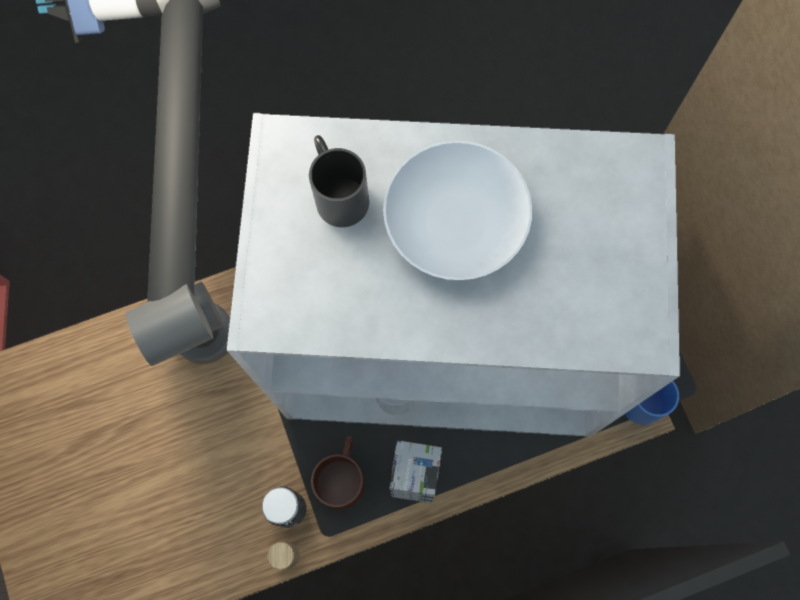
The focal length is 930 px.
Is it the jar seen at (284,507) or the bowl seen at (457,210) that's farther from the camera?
The jar.
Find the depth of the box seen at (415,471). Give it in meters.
About 1.39 meters.
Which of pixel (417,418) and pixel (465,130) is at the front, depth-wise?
Pixel (465,130).
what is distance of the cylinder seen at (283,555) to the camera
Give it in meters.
About 1.47 meters.
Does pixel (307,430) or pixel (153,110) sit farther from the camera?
Pixel (153,110).
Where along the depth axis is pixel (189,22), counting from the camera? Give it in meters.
About 1.43 meters.
